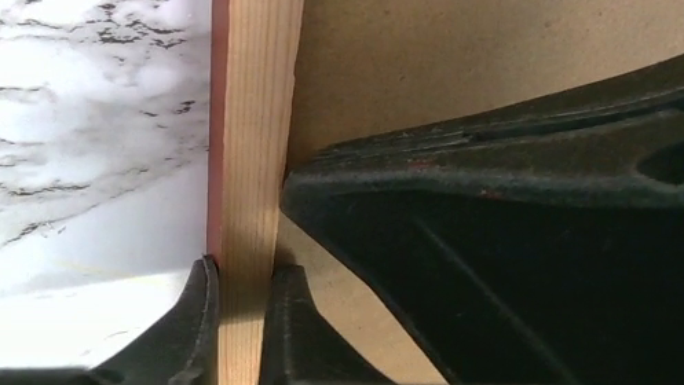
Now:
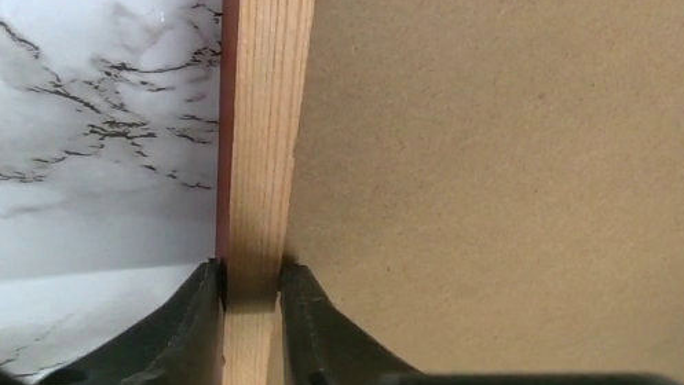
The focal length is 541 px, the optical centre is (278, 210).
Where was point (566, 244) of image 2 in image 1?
hidden
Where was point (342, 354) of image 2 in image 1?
on the gripper
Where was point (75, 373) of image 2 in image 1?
on the gripper
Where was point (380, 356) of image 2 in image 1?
on the gripper
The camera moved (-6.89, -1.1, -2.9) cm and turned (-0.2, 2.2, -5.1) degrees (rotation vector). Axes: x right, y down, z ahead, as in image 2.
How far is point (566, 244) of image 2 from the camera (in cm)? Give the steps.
In image 1: hidden, so can't triangulate
Depth by eye: about 18.6 cm
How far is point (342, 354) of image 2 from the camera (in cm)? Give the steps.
In image 1: it moves with the camera, so can't triangulate
Depth by eye: about 8.5 cm
